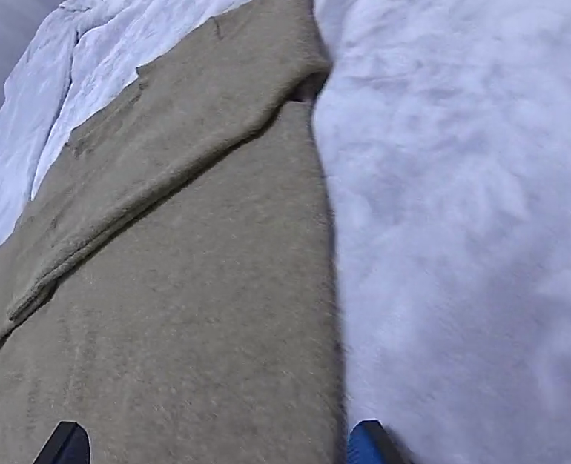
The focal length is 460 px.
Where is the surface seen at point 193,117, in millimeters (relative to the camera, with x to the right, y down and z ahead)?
(-62, -82, 311)

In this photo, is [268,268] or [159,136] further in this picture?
[159,136]

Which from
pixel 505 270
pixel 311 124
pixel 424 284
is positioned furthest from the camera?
pixel 311 124

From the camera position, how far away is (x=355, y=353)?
0.452ft

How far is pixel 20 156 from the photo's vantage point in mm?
685

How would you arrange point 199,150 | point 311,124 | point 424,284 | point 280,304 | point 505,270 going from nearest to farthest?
point 505,270 → point 424,284 → point 280,304 → point 311,124 → point 199,150

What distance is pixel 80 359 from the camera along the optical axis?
0.846 feet

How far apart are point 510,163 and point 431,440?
8.6cm

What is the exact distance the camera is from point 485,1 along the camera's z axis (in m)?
0.18

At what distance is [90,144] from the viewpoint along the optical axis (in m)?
0.46

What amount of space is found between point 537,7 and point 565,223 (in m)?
0.10

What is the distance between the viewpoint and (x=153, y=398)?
184mm

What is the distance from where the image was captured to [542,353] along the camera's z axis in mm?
94

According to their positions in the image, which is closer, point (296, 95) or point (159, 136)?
point (296, 95)

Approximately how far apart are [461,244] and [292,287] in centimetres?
6.6

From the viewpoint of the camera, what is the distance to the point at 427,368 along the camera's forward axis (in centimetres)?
11.7

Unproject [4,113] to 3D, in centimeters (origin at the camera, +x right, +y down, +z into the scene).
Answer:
(-79.0, -38.4, 112.0)

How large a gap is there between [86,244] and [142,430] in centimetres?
18.1

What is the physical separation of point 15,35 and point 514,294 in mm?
2136

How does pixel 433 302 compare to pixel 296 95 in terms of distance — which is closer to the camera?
pixel 433 302

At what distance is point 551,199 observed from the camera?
0.11m

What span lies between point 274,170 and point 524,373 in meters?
0.15

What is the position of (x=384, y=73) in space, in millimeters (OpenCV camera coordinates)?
(48, -76, 205)
